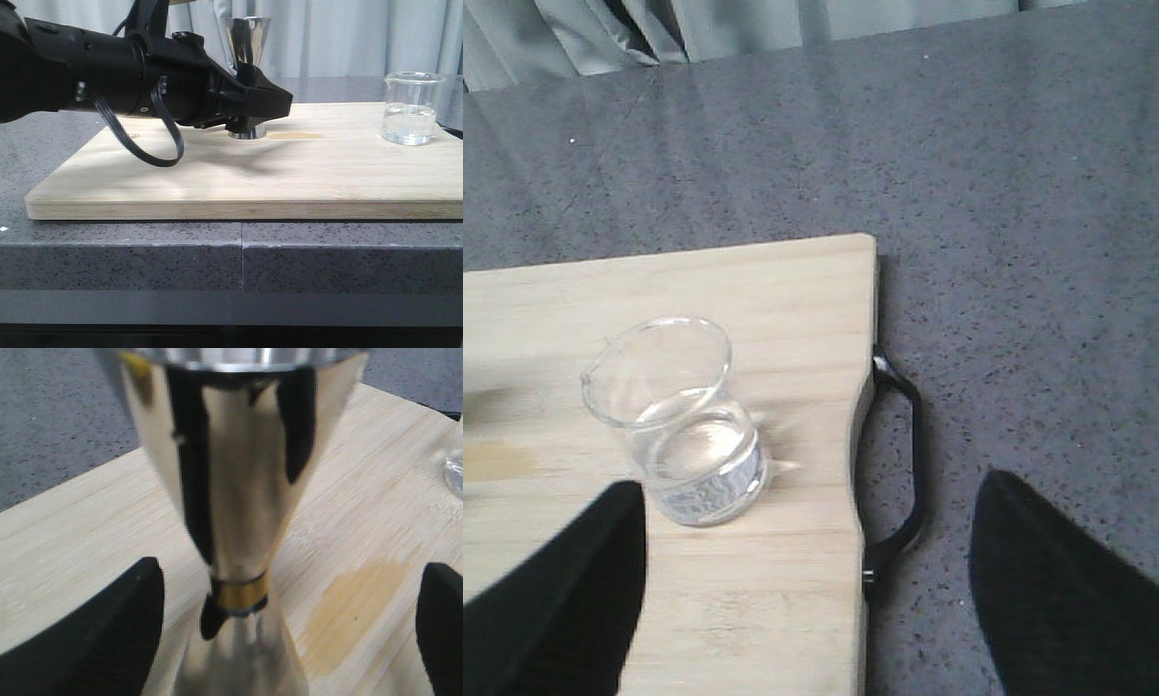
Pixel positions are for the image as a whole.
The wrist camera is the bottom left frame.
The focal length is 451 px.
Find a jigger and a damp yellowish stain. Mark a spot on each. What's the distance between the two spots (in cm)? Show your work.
Jigger: at (242, 461), depth ≈ 6.8 cm
Damp yellowish stain: at (354, 610), depth ≈ 16.5 cm
Offset across the image ≈ 6.1 cm
Depth offset = 16.5 - 6.8 = 9.7 cm
Distance = √(offset across the image² + depth offset²) = √(6.1² + 9.7²) = 11.5 cm
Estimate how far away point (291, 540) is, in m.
0.192
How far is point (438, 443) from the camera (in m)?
0.264
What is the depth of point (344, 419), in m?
0.281
